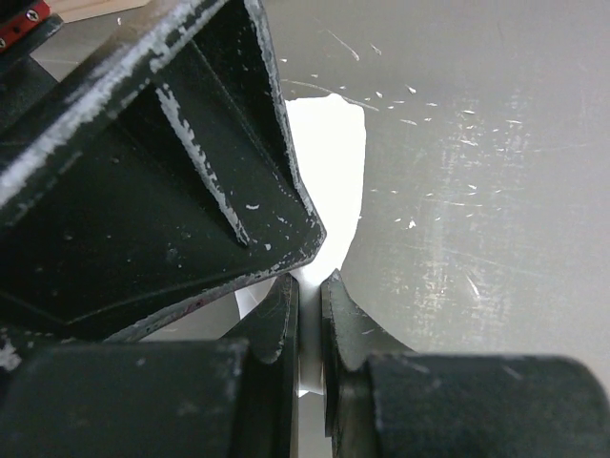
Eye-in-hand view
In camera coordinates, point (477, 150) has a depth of 0.15 meters.
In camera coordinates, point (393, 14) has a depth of 0.16 meters.
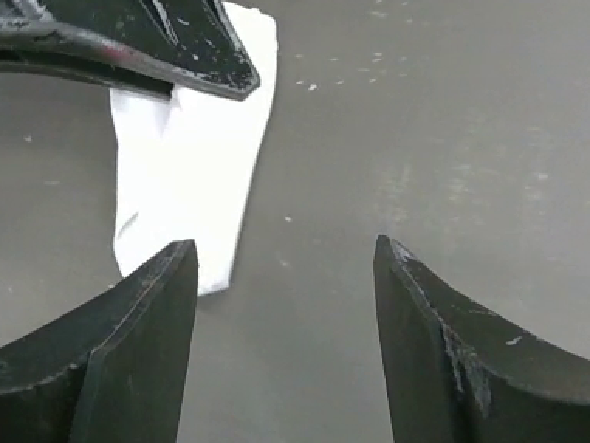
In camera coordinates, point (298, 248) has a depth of 0.23 meters.
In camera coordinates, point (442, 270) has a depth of 0.22 meters.
